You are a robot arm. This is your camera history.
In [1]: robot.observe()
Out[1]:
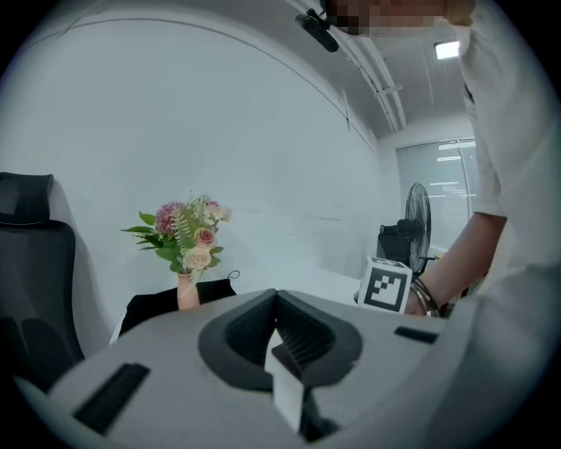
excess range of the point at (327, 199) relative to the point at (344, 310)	80.6 cm.
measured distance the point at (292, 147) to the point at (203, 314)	78.9 cm.
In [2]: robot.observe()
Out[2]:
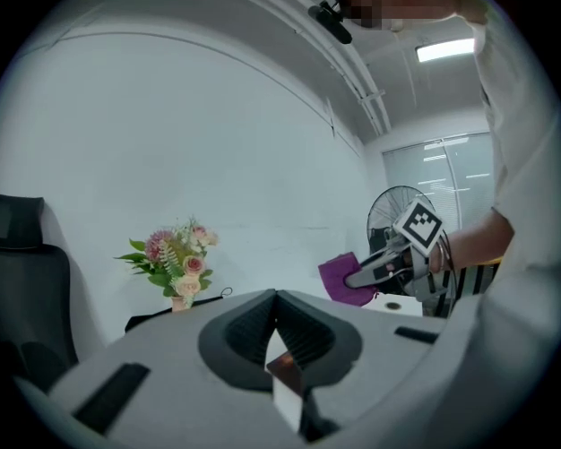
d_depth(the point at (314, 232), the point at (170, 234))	67.5 cm.
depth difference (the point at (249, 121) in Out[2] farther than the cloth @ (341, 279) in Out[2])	38.1 cm.
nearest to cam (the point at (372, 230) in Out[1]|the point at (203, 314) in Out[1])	The point at (203, 314) in Out[1].
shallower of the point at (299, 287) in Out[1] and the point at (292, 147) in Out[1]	The point at (299, 287) in Out[1].
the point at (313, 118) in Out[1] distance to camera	81.3 cm.
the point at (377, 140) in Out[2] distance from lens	209.1 cm.
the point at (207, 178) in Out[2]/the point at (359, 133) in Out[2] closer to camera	The point at (207, 178) in Out[2].
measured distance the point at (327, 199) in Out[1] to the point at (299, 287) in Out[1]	59.5 cm.
